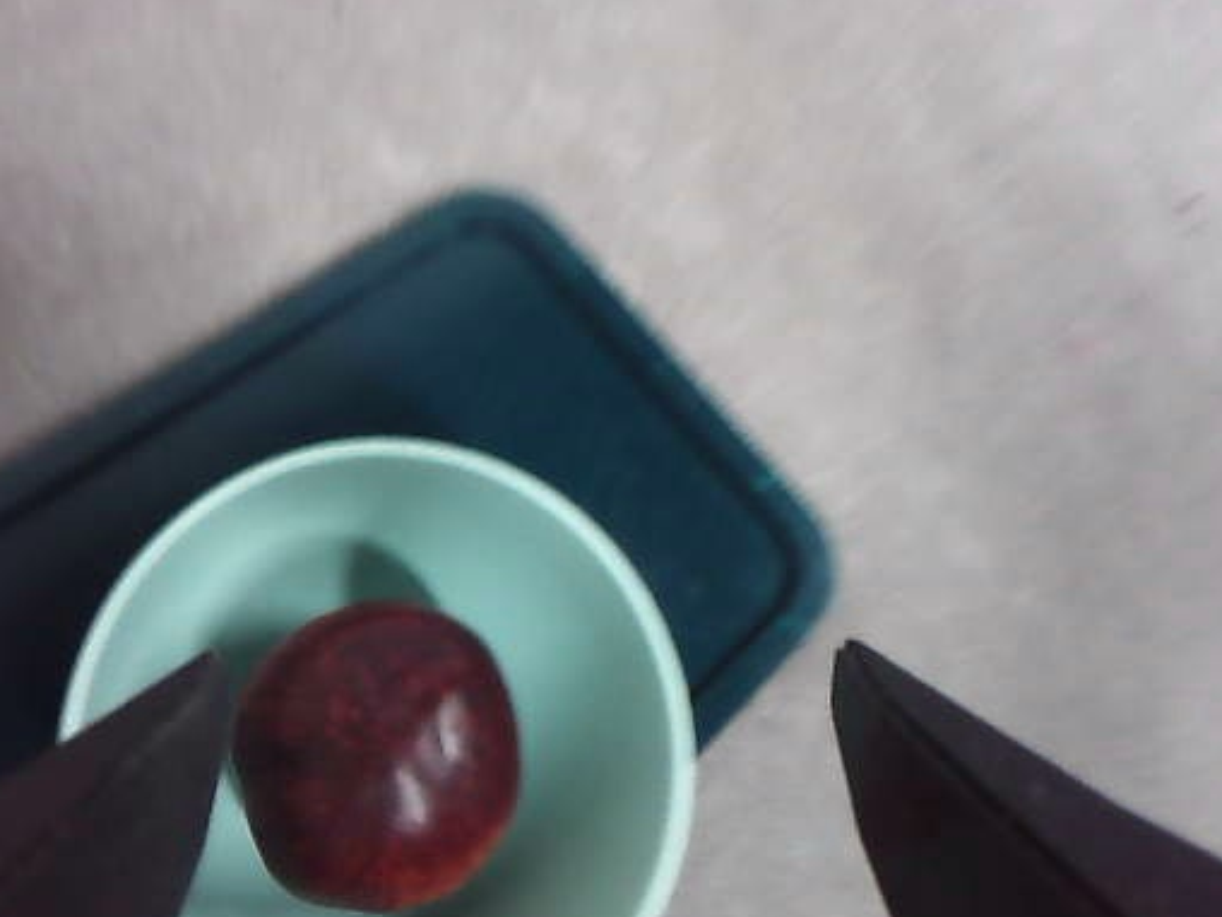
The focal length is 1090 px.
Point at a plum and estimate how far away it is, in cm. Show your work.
Position in the image: (381, 756)
Opposite edges: (339, 612), (418, 904)
Size in the image = sqrt((418 - 339)^2 + (904 - 612)^2) = 302 px
Physical size: about 5.8 cm
Distance = focal length * physical size / size in the image = 1090 * 5.8 / 302 = 20.9 cm
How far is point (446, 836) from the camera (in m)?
0.206
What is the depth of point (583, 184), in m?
0.344
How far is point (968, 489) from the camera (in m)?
0.344
